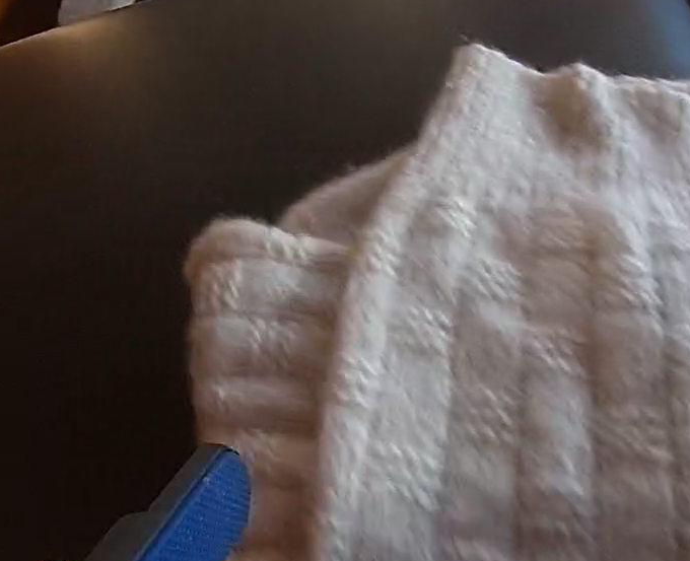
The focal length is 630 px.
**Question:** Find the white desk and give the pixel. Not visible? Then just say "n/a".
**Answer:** n/a

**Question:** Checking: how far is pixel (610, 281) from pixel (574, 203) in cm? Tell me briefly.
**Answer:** Around 3 centimeters.

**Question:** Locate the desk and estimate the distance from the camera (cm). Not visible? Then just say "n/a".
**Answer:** (8, 182), 29 centimeters

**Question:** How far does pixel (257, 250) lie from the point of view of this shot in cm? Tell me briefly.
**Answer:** Estimated at 17 centimeters.

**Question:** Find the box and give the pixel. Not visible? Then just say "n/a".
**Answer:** n/a

